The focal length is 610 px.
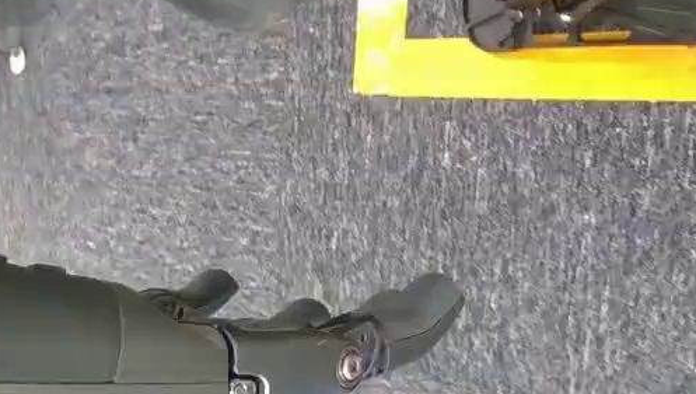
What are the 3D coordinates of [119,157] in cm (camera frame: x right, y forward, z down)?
(-38.3, 98.7, -6.6)

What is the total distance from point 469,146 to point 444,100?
5.8 centimetres

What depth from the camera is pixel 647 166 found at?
0.576 meters

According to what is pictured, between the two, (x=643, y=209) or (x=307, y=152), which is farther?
(x=307, y=152)

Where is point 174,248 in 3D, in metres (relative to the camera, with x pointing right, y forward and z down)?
(-0.276, 0.939, 0.082)

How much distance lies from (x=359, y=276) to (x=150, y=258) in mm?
402

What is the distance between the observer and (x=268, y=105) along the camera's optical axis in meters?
0.804

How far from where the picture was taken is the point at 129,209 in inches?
38.99

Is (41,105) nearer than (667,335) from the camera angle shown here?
No

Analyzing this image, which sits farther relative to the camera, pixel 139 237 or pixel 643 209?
pixel 139 237

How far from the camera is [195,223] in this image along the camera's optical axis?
90.6 centimetres

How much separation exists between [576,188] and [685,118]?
10.9 centimetres

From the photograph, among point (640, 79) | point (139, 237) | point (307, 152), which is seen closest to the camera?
point (640, 79)

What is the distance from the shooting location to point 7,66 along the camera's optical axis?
1146 mm

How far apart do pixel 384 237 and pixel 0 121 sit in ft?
2.973

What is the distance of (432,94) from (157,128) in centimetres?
46.2

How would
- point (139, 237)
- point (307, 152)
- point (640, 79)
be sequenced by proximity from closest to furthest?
point (640, 79), point (307, 152), point (139, 237)

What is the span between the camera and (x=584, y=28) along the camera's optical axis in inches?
22.76

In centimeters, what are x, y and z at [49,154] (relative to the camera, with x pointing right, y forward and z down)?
(-56.4, 110.0, -8.0)

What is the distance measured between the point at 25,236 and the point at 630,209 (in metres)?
1.100

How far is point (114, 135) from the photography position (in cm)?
98.9

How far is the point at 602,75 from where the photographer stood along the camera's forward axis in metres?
0.589

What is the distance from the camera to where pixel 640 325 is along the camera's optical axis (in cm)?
59.3
